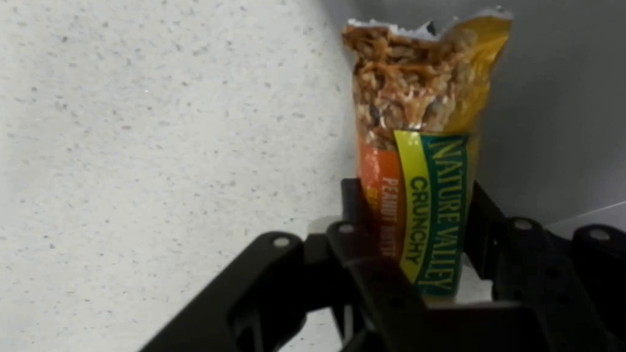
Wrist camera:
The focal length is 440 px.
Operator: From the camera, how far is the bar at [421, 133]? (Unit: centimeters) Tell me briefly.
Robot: The bar at [421, 133] lies at roughly 12.9 cm from the camera.
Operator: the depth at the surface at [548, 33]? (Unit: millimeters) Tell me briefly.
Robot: Seen from the camera, the surface at [548, 33] lies at a depth of 165 mm.
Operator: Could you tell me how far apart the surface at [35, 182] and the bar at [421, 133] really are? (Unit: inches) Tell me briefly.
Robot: The real-world distance between the surface at [35, 182] and the bar at [421, 133] is approximately 7.7 in.
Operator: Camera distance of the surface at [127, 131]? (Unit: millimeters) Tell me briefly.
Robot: The distance from the camera to the surface at [127, 131] is 205 mm.
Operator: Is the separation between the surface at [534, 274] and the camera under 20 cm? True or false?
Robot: True.
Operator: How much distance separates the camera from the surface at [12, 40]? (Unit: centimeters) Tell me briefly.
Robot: Seen from the camera, the surface at [12, 40] lies at a depth of 18.4 cm.
